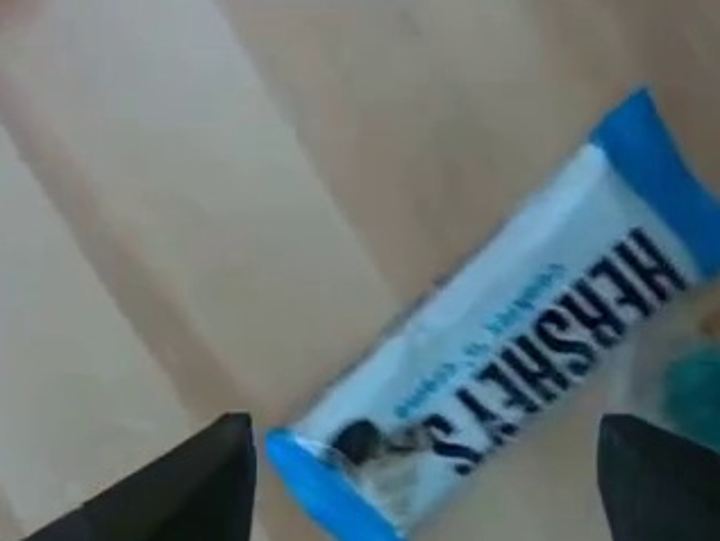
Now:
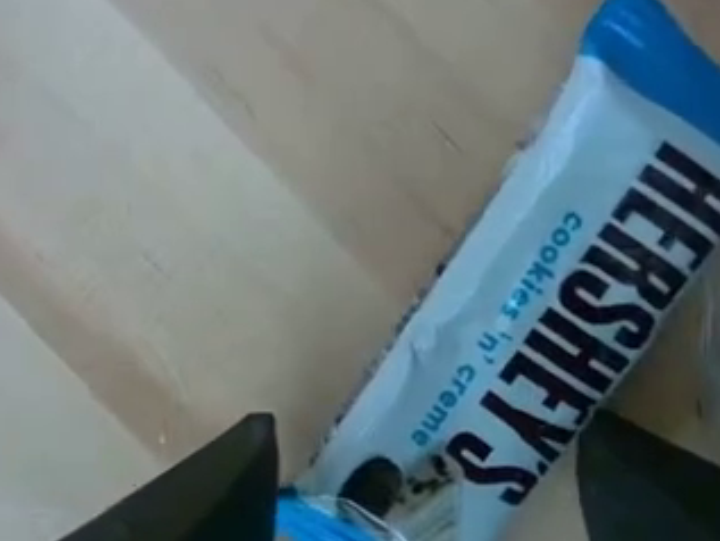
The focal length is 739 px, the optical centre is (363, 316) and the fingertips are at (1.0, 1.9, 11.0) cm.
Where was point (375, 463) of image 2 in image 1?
[361, 425]
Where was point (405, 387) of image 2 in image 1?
[398, 370]
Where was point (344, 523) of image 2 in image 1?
[325, 467]
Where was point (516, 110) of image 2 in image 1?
[527, 160]
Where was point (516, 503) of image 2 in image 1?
[464, 474]
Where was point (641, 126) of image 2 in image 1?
[623, 212]
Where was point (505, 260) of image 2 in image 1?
[496, 289]
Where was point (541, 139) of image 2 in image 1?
[544, 201]
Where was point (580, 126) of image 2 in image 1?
[578, 202]
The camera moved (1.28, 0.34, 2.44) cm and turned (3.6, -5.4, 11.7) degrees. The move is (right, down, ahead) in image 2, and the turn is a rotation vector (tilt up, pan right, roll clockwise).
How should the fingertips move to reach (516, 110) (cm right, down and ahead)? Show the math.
Match in image 1: (527, 160)
Lens distortion: small
Without the rotation = (527, 160) rotated by (-3.6, 5.4, -11.7) degrees = (568, 167)
Parallax in y = 167 - 110 = 57 px
Pixels from centre = 167 - 316 = -149 px
Depth = (focal length × move down - pixels from centre × move ahead) / parallax = (739 × 0.34 - (-149) × 2.44) / 57 = (251.26 - (-363.56)) / 57 = 614.82 / 57 = 10.8 cm
Right of the camera = (x - centre x) × depth / focal length = (516 - 363) × 10.8 / 739 = 2.2 cm
Down from the camera = (y - centre y) × depth / focal length = (110 - 316) × 10.8 / 739 = -3.0 cm
Offset = (right, down, depth) - fingertips = (2.2, -3.0, 10.8) - (1.0, 1.9, 11.0) = (1.2, -4.9, -0.2) cm
Would the fingertips close on that exact spot? no
